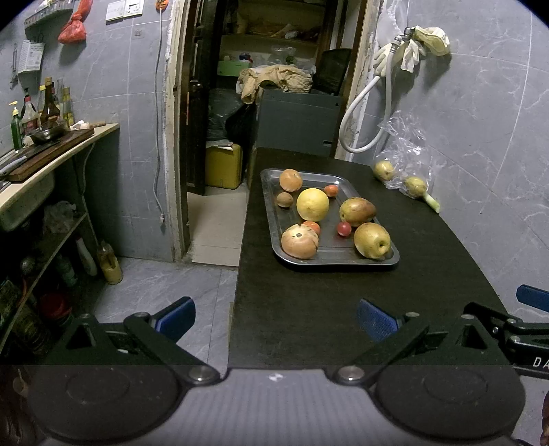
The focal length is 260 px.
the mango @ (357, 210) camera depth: 41 centimetres
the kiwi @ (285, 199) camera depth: 45 centimetres
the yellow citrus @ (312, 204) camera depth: 40 centimetres
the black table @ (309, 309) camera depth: 29 centimetres
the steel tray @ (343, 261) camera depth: 35 centimetres
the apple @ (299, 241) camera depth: 33 centimetres
